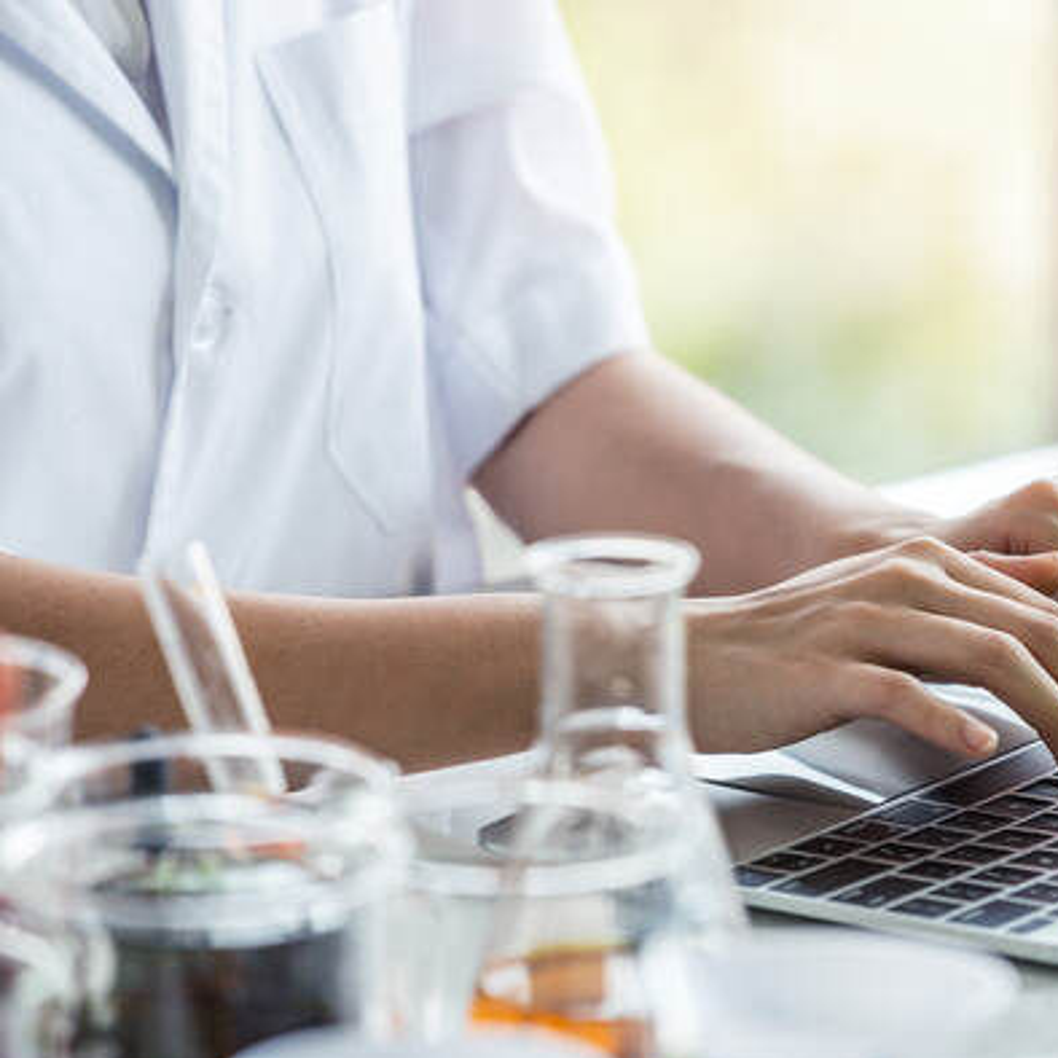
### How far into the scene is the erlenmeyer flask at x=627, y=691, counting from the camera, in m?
1.081 m

